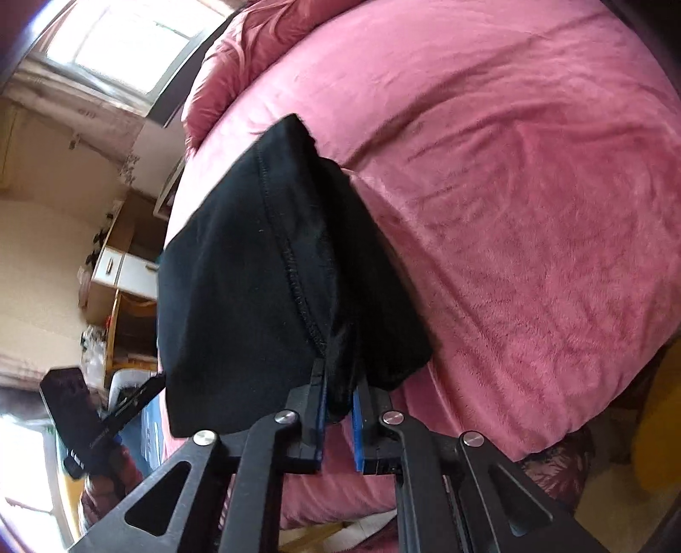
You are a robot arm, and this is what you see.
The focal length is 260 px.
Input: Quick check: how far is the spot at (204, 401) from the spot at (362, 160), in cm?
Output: about 25.9 cm
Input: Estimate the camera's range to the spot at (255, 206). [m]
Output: about 0.163 m
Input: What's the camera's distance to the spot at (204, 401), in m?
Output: about 0.207 m
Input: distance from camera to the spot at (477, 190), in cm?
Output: about 13.9 cm
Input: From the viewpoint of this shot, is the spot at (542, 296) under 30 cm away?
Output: yes
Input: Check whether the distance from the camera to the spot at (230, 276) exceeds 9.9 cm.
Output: yes
